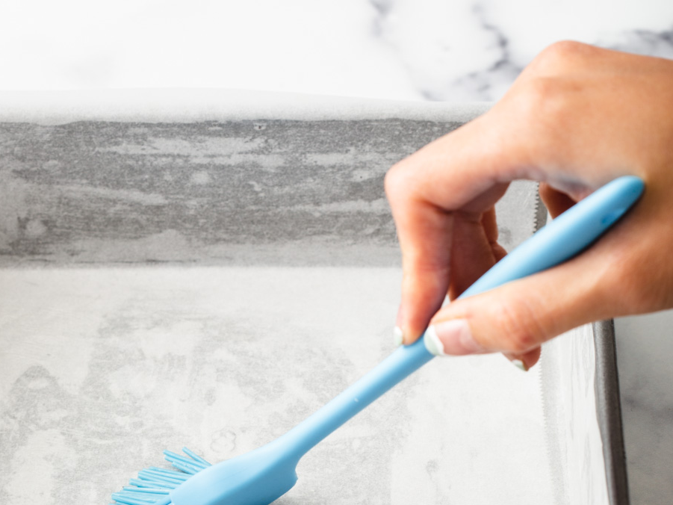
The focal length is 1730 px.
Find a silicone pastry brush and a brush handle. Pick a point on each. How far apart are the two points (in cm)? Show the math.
Silicone pastry brush: at (280, 455), depth ≈ 47.8 cm
Brush handle: at (503, 271), depth ≈ 41.4 cm
Gap in the image plane ≈ 7.0 cm
Depth gap = 47.8 − 41.4 = 6.4 cm
Straight-line distance = √(gap in the image plane² + depth gap²) = √(7.0² + 6.4²) = 9.5 cm
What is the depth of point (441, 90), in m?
0.609
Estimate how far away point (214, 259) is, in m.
0.564
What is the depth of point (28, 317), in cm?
54.7
